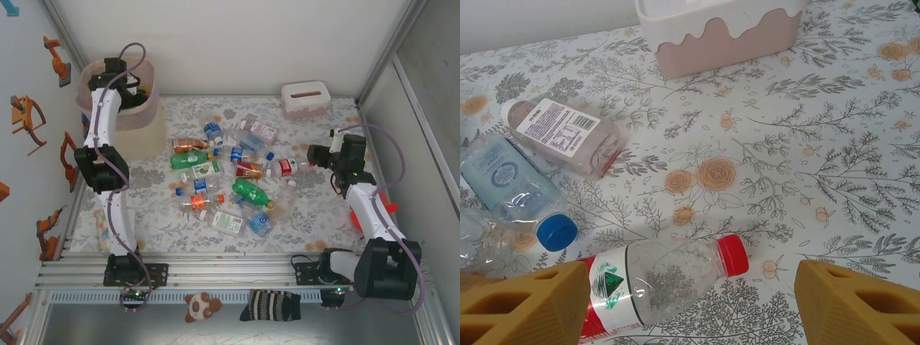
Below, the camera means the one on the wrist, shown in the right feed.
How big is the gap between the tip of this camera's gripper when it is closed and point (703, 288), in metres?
0.162

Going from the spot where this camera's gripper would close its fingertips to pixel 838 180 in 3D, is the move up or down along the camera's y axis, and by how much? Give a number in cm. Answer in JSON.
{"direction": "up", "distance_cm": 2.6}

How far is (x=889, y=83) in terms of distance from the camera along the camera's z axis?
31.1 centimetres

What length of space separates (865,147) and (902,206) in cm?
6.5

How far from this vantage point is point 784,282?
0.236m

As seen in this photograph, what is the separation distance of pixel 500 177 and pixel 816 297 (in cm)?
29.8

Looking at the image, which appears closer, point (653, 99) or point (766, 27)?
point (766, 27)

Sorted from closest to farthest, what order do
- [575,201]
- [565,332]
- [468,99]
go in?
[565,332], [575,201], [468,99]

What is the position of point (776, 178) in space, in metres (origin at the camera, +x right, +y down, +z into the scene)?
(0.085, 0.007, 0.281)

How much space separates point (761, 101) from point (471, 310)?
12.53 inches

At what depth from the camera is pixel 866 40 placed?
0.345 m

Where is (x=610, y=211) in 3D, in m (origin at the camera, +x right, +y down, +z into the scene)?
(-0.084, 0.042, 0.297)

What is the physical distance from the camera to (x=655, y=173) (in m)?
0.309

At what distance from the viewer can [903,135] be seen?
0.279m

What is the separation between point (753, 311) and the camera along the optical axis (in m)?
0.230

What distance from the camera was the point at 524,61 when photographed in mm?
453

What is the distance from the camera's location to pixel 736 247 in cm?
21.8

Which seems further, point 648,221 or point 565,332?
point 648,221

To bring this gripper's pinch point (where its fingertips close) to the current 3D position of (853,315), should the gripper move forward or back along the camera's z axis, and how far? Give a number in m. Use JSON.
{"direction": "back", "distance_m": 0.031}

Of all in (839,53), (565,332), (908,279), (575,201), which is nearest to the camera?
(565,332)

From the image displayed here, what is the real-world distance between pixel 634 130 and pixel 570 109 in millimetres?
76

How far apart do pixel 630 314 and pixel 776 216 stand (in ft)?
0.496

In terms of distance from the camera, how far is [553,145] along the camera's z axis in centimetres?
30.0

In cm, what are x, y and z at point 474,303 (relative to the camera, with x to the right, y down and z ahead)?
(-5.1, 3.1, 6.6)

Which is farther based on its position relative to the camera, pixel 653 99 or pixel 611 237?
pixel 653 99

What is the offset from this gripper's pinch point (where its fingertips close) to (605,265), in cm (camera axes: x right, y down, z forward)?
(-6.3, 3.4, 11.2)

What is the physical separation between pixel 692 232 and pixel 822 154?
0.498 feet
